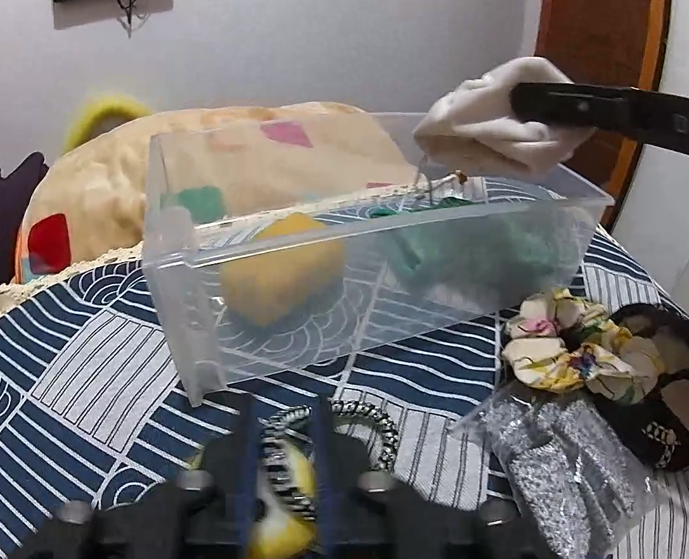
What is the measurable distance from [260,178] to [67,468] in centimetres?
22.1

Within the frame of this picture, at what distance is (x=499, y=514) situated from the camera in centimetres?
6.9

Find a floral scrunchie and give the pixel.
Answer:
(571, 349)

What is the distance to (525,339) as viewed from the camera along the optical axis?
0.167 metres

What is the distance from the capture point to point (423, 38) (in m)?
1.540

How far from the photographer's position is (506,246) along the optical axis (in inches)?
6.96

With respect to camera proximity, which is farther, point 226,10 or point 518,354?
point 226,10

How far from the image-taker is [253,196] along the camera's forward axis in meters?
0.274

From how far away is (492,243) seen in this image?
0.560 ft

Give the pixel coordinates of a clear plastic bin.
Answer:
(184, 279)

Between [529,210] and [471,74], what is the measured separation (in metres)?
2.034

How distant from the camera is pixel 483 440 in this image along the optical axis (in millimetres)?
153

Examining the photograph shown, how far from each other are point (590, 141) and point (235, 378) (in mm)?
2168

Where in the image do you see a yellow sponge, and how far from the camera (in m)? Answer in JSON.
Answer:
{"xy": [283, 273], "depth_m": 0.133}

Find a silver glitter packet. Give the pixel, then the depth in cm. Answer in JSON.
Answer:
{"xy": [553, 469], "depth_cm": 12.1}

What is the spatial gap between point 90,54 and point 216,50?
1.485ft

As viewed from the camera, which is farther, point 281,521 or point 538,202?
point 538,202

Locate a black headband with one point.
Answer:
(679,394)

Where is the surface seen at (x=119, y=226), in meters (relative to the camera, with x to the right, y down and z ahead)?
(-0.299, -0.077, 0.458)

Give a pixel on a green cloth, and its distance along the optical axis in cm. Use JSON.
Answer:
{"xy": [476, 248], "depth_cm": 16.8}

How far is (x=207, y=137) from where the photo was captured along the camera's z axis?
23.5cm

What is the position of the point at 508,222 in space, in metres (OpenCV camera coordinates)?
(0.075, -0.026, 0.165)

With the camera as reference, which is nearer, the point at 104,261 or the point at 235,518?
the point at 235,518
